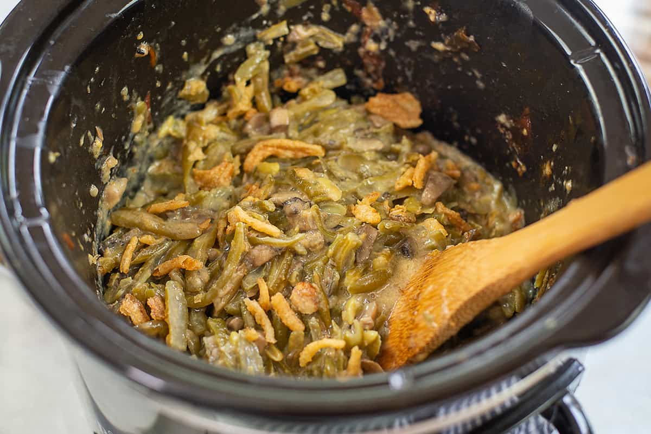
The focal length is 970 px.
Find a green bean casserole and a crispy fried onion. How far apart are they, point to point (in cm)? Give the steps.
Green bean casserole: pixel (292, 217), depth ≈ 50.4 cm
Crispy fried onion: pixel (280, 151), depth ≈ 54.3 cm
Offset across the image ≈ 3.8 cm
Depth offset = 54.3 − 50.4 = 3.9 cm
Straight-line distance = √(offset across the image² + depth offset²) = √(3.8² + 3.9²) = 5.4 cm
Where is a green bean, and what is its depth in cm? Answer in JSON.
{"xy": [155, 224], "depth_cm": 50.9}
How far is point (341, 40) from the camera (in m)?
0.57
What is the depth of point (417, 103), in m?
0.58
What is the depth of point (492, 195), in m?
0.56
